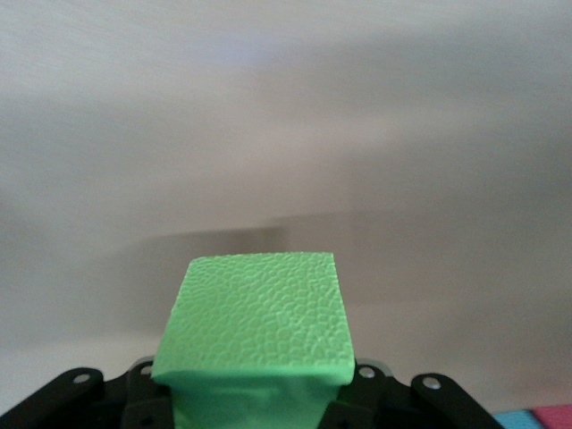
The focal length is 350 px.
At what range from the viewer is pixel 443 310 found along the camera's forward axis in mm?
233

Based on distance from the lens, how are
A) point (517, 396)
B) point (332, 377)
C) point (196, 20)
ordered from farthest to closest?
point (517, 396), point (196, 20), point (332, 377)

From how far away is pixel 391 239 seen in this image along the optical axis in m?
0.205

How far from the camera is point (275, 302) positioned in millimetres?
120

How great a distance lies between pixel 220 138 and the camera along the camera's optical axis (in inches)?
6.81

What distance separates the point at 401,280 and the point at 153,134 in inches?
6.60

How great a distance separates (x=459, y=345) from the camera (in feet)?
0.818

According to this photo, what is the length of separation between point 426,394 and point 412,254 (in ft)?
0.392

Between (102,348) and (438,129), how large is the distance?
0.248 m

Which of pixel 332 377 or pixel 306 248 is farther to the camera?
pixel 306 248

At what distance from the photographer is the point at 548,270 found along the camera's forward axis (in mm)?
223

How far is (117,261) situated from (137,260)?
0.45 inches

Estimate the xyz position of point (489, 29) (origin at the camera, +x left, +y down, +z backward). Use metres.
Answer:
(-0.092, -0.087, -0.158)

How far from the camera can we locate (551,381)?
27.4cm

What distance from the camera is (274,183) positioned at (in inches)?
7.30

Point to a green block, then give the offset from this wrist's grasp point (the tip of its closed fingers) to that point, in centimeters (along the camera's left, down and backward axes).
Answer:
(255, 326), offset (0.0, -2.8, 5.4)

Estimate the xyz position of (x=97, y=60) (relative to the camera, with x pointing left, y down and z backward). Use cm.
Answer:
(8.6, -7.1, -15.4)

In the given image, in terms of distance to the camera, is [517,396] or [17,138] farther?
[517,396]
